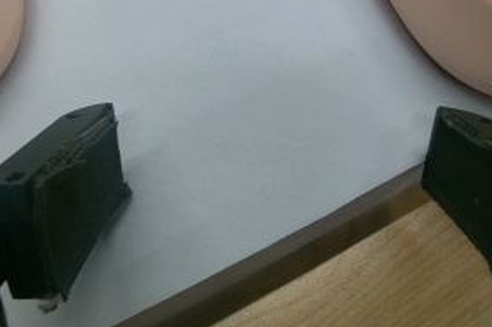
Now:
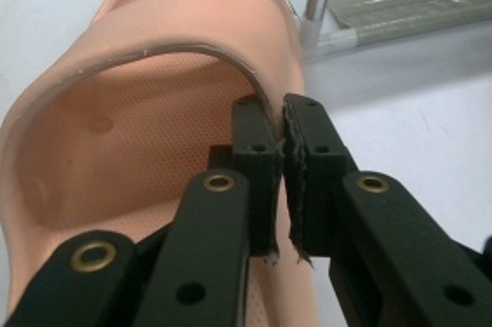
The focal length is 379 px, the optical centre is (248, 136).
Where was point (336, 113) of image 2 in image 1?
out of view
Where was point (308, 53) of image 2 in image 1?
out of view
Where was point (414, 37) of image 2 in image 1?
out of view
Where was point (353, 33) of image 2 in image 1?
out of view
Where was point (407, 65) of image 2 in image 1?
out of view
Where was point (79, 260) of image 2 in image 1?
on the gripper
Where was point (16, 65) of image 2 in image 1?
out of view
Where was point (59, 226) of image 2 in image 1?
out of view
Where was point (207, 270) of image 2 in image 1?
on the gripper
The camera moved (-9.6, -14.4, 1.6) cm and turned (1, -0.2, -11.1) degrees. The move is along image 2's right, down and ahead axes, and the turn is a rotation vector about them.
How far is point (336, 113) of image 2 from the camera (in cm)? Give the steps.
Same point in image 1: out of view, so can't triangulate
Depth ≈ 19.1 cm
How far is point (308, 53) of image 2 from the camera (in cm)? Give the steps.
Same point in image 1: out of view, so can't triangulate
Depth ≈ 20.9 cm
